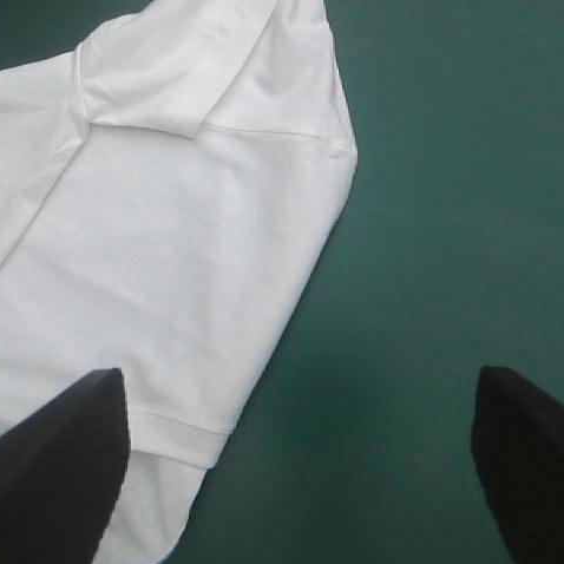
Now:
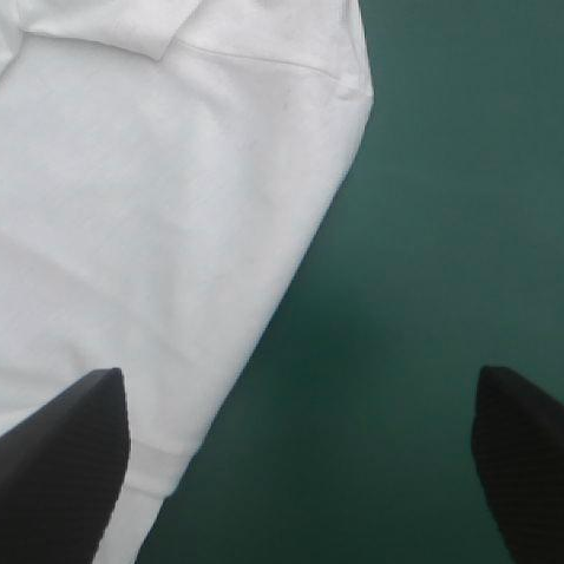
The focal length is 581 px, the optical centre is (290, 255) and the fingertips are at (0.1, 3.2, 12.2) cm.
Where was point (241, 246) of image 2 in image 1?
[260, 271]
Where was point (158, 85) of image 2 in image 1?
[193, 156]
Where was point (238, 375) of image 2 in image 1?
[264, 368]
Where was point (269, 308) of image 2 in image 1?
[285, 315]
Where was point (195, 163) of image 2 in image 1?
[222, 212]
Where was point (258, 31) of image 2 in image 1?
[267, 112]
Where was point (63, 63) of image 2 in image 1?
[120, 144]
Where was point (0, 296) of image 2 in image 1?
[75, 321]
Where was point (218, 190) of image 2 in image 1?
[241, 231]
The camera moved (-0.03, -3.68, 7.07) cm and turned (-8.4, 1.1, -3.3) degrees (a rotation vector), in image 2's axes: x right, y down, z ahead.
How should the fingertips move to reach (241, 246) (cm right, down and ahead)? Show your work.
Same point in image 1: (260, 271)
Lens distortion: small
With the camera's turn undone = (260, 271) rotated by (8.4, -1.1, 3.3) degrees = (250, 183)
Parallax in y = 183 - 246 = -63 px
Pixels from centre = 183 - 255 = -72 px
Depth = (focal length × move down - pixels from centre × move ahead) / parallax = (581 × (-3.68) - (-72) × 7.07) / (-63) = (-2138.08 - (-509.04)) / (-63) = -1629.04 / (-63) = 25.9 cm
Right of the camera = (x - centre x) × depth / focal length = (241 - 290) × 25.9 / 581 = -2.2 cm
Down from the camera = (y - centre y) × depth / focal length = (246 - 255) × 25.9 / 581 = -0.4 cm
Offset = (right, down, depth) - fingertips = (-2.2, -0.4, 25.9) - (0.1, 3.2, 12.2) = (-2.3, -3.6, 13.7) cm
If I closed now, would that point be between the fingertips? no
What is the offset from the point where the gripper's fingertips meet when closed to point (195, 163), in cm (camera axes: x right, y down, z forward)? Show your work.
Same point in image 1: (222, 212)
Lens distortion: small
With the camera's turn undone = (222, 212) rotated by (8.4, -1.1, 3.3) degrees = (214, 120)
Parallax in y = 120 - 163 = -43 px
Pixels from centre = 120 - 255 = -135 px
Depth = (focal length × move down - pixels from centre × move ahead) / parallax = (581 × (-3.68) - (-135) × 7.07) / (-43) = (-2138.08 - (-954.45)) / (-43) = -1183.63 / (-43) = 27.5 cm
Right of the camera = (x - centre x) × depth / focal length = (195 - 290) × 27.5 / 581 = -4.5 cm
Down from the camera = (y - centre y) × depth / focal length = (163 - 255) × 27.5 / 581 = -4.4 cm
Offset = (right, down, depth) - fingertips = (-4.5, -4.4, 27.5) - (0.1, 3.2, 12.2) = (-4.6, -7.6, 15.3) cm
If I closed now, would that point be between the fingertips? no
